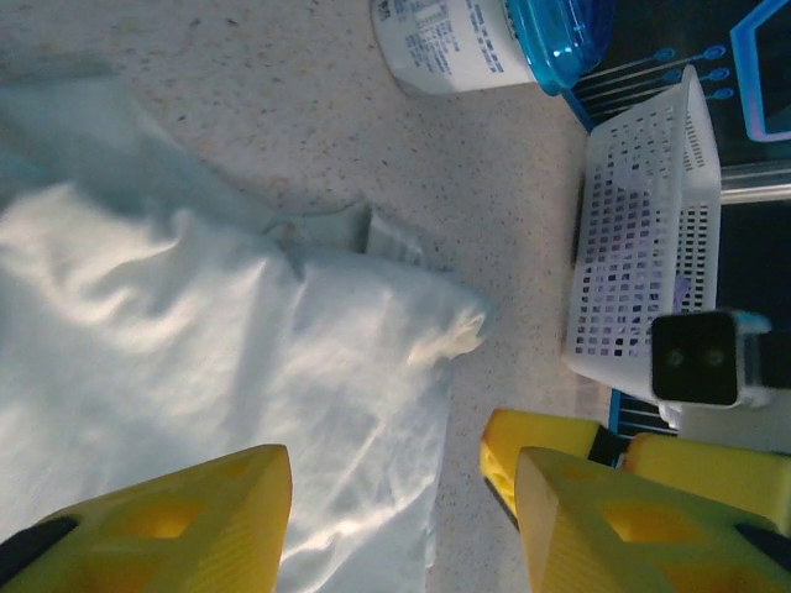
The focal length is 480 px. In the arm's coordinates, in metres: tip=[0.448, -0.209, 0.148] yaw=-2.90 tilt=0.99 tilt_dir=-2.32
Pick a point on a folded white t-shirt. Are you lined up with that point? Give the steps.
Folded white t-shirt: at (186, 372)
Spot straight below the gripper: (146, 396)
Error right in the picture ≈ 0.012 m
Error up in the picture ≈ 0.007 m
Picture right, in the arm's axes = (cos(yaw), sin(yaw)) = (cos(-2.90), sin(-2.90)) = (-0.971, -0.239)
Picture up, in the arm's axes = (-sin(yaw), cos(yaw)) = (0.239, -0.971)
Move = error right * picture right + error up * picture up = 0.012 * (-0.971, -0.239) + 0.007 * (0.239, -0.971) = (-0.010, -0.010) m
Goal = tip + move = (0.448, -0.209) + (-0.010, -0.010) = (0.438, -0.219) m
Length of the move = sqrt((-0.010)^2 + (-0.010)^2) = 0.014 m
Lined up (within 0.02 m)? 0.014 < 0.02, so yes
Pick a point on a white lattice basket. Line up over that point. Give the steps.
White lattice basket: at (642, 235)
Spot straight below the gripper: (146, 396)
Error right in the picture ≈ 0.426 m
Error up in the picture ≈ 0.093 m
Picture right, in the arm's axes = (cos(yaw), sin(yaw)) = (cos(-2.90), sin(-2.90)) = (-0.971, -0.239)
Picture up, in the arm's axes = (-sin(yaw), cos(yaw)) = (0.239, -0.971)
Move = error right * picture right + error up * picture up = 0.426 * (-0.971, -0.239) + 0.093 * (0.239, -0.971) = (-0.391, -0.192) m
Goal = tip + move = (0.448, -0.209) + (-0.391, -0.192) = (0.057, -0.401) m
Length of the move = sqrt((-0.391)^2 + (-0.192)^2) = 0.436 m
Lined up before the move (within 0.02 m)? 0.436 >= 0.02, so no
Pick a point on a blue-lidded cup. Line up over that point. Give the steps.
Blue-lidded cup: at (482, 45)
Spot straight below the gripper: (146, 396)
Error right in the picture ≈ 0.134 m
Error up in the picture ≈ 0.156 m
Picture right, in the arm's axes = (cos(yaw), sin(yaw)) = (cos(-2.90), sin(-2.90)) = (-0.971, -0.239)
Picture up, in the arm's axes = (-sin(yaw), cos(yaw)) = (0.239, -0.971)
Move = error right * picture right + error up * picture up = 0.134 * (-0.971, -0.239) + 0.156 * (0.239, -0.971) = (-0.093, -0.184) m
Goal = tip + move = (0.448, -0.209) + (-0.093, -0.184) = (0.355, -0.393) m
Length of the move = sqrt((-0.093)^2 + (-0.184)^2) = 0.206 m
Lined up before the move (within 0.02 m)? 0.206 >= 0.02, so no
